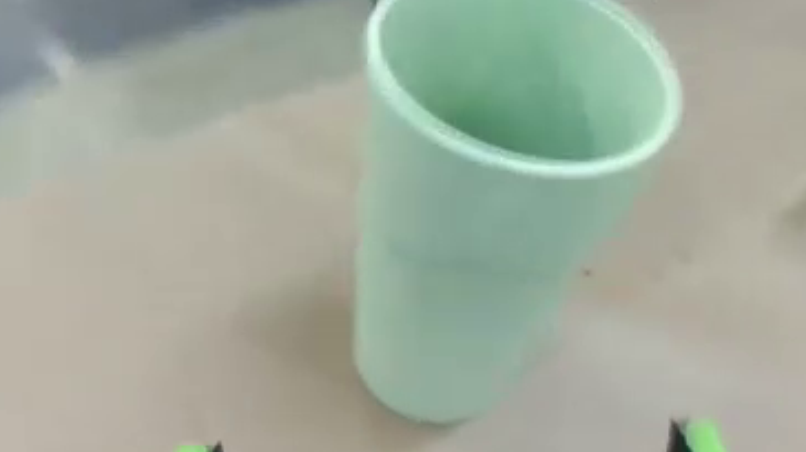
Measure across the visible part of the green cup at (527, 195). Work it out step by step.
Actual size ≈ 7.6 cm
Opposite edges: (360, 189), (630, 200)
Size in pixels = sqrt((630 - 360)^2 + (200 - 189)^2) = 270 px
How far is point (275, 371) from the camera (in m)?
0.32
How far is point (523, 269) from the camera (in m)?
0.22
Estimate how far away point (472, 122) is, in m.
0.27
